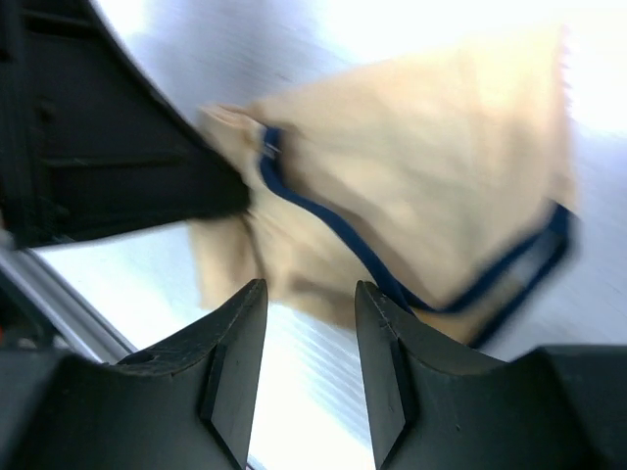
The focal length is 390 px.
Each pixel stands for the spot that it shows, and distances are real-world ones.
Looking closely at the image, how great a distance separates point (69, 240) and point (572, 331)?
16.1 cm

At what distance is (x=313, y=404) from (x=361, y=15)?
0.559ft

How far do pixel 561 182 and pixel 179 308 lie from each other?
197 millimetres

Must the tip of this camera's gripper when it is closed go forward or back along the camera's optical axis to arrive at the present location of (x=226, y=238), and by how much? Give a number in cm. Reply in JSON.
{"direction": "forward", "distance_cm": 3.1}

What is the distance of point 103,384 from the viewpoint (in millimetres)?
40

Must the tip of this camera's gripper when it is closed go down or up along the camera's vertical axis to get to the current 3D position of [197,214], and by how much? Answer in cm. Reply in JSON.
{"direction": "up", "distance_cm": 2.6}

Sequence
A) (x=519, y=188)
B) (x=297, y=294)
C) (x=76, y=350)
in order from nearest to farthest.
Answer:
1. (x=519, y=188)
2. (x=297, y=294)
3. (x=76, y=350)

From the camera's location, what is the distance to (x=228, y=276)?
185 mm

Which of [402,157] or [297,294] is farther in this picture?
[297,294]

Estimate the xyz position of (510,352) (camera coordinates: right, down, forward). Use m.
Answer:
(0.071, 0.042, 0.135)

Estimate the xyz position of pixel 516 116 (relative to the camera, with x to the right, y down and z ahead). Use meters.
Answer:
(0.065, -0.037, 0.121)

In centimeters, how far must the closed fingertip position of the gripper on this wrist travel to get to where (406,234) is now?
4.3

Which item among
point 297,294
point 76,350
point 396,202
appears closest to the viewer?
point 396,202

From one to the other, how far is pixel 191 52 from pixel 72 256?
18.1 cm

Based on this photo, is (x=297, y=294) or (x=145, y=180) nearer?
(x=145, y=180)

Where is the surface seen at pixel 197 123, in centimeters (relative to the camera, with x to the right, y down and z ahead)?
(-5.6, -5.4, 19.0)

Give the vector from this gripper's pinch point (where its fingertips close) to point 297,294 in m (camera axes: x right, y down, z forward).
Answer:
(-0.004, 0.009, 0.028)

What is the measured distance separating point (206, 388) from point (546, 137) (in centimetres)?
11.9

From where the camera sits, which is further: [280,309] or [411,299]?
[280,309]

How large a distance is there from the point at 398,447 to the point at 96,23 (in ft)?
0.459

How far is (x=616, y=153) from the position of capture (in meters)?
0.110

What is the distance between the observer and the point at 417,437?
0.063 meters

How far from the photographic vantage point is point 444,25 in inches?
4.99

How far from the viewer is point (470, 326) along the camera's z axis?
0.141 meters

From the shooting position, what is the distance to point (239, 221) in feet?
0.595

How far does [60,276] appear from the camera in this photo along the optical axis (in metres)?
0.294

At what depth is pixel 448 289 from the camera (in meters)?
0.143
